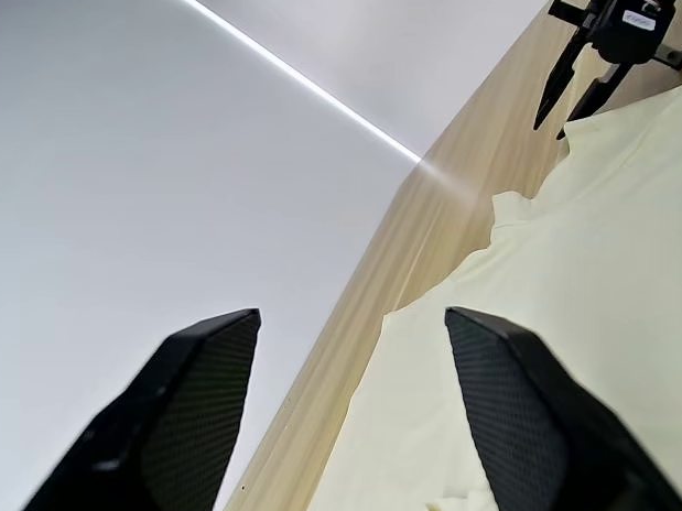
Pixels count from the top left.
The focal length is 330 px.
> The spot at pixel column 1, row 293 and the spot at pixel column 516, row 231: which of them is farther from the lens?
the spot at pixel column 1, row 293
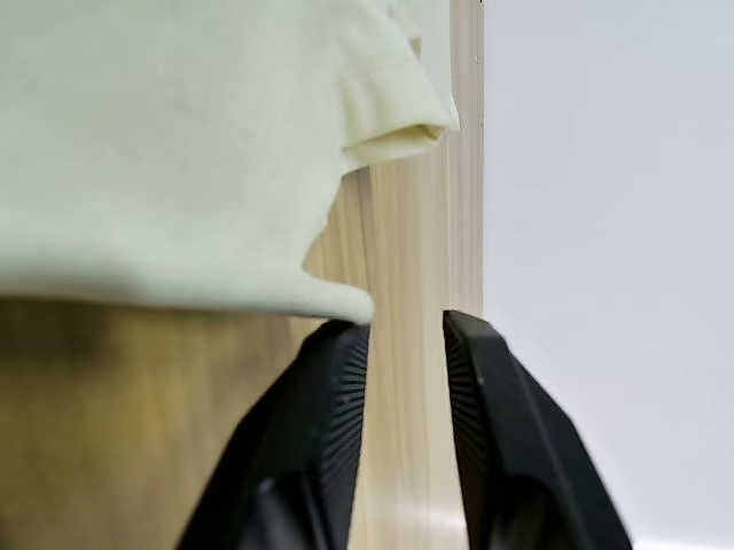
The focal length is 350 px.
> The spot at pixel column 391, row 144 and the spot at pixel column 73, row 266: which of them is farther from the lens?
the spot at pixel column 391, row 144
